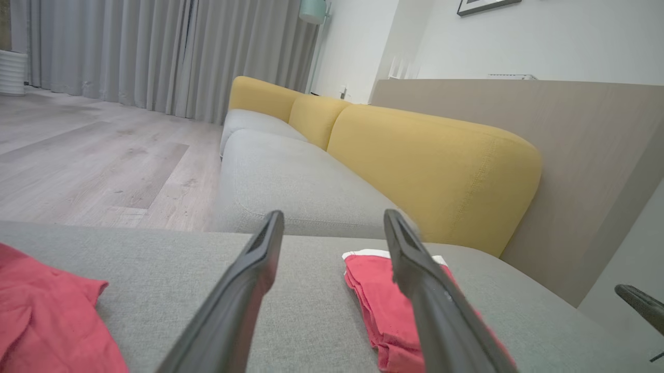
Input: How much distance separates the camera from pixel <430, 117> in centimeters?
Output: 96.7 centimetres, roughly.
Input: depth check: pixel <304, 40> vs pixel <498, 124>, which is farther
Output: Pixel <304, 40> is further away.
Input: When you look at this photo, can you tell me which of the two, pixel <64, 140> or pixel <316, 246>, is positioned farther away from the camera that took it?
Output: Pixel <64, 140> is deeper.
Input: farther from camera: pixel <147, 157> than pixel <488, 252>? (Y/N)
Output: Y
